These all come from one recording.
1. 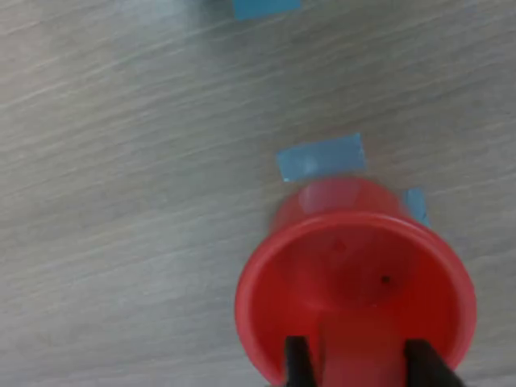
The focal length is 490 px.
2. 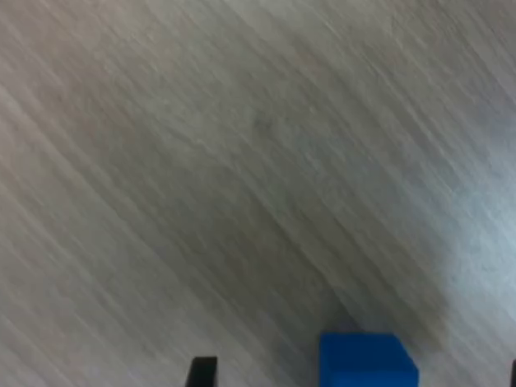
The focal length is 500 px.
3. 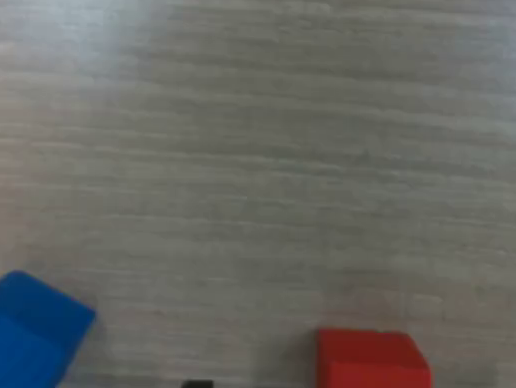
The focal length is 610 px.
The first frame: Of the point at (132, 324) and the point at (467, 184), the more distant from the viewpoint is the point at (132, 324).
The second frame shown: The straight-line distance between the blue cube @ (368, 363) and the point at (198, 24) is 0.115 m.
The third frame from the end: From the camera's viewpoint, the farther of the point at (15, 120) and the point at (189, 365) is the point at (189, 365).
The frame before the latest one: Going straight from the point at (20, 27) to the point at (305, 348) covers 0.138 m.
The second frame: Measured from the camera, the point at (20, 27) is 0.155 m away.
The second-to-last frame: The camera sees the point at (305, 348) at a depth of 0.173 m.
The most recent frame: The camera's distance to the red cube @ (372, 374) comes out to 0.146 m.
